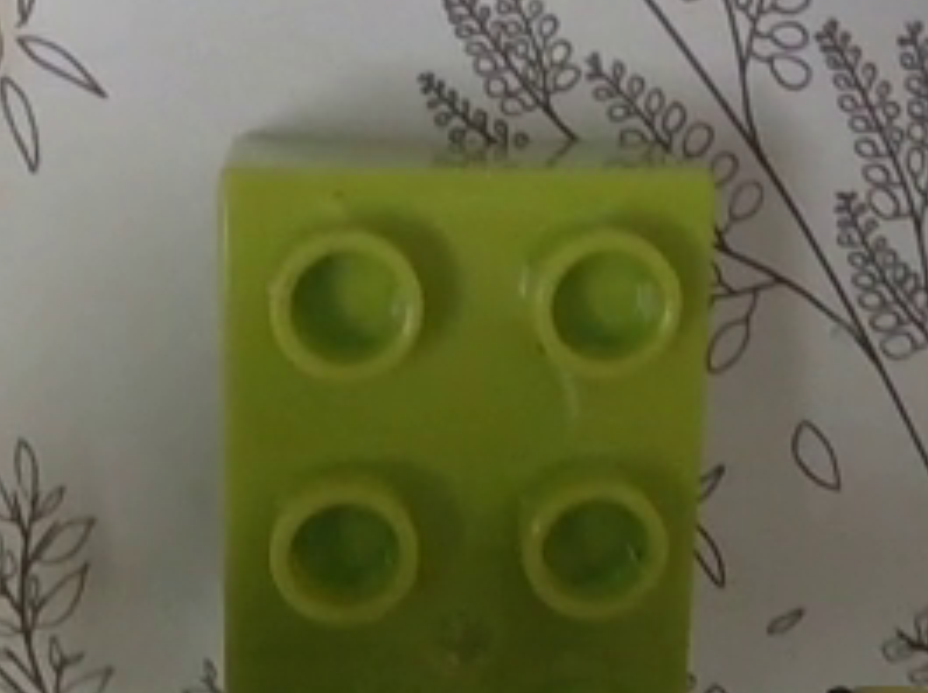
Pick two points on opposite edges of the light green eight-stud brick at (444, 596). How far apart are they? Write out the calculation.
Real size ≈ 3.1 cm
Endpoints: (225, 596), (691, 596)
Apparent size = 691 - 225 = 466 px
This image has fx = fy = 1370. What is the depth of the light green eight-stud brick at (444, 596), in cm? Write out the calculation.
Distance from the camera = focal length × real size / apparent size = 1370 × 3.1 / 466 = 9.1 cm
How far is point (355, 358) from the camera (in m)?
0.09
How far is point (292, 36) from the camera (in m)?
0.10
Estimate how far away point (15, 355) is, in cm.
10.5
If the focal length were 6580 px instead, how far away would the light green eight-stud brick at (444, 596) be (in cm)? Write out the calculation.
Distance from the camera = focal length × real size / apparent size = 6580 × 3.1 / 466 = 43.8 cm
